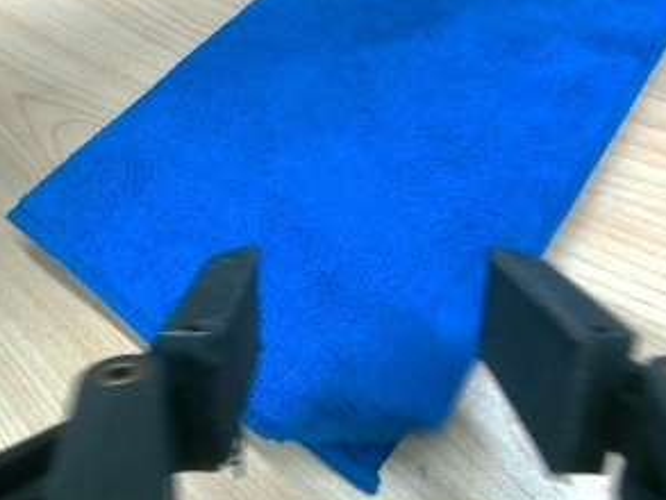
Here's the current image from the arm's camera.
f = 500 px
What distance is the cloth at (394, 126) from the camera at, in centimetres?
17.5 centimetres

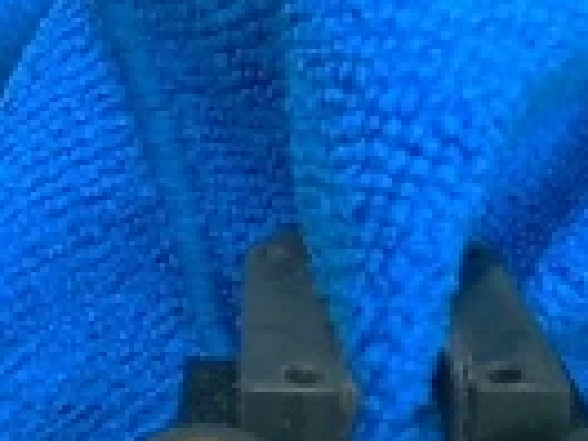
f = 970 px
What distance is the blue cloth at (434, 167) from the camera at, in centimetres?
8.6 centimetres

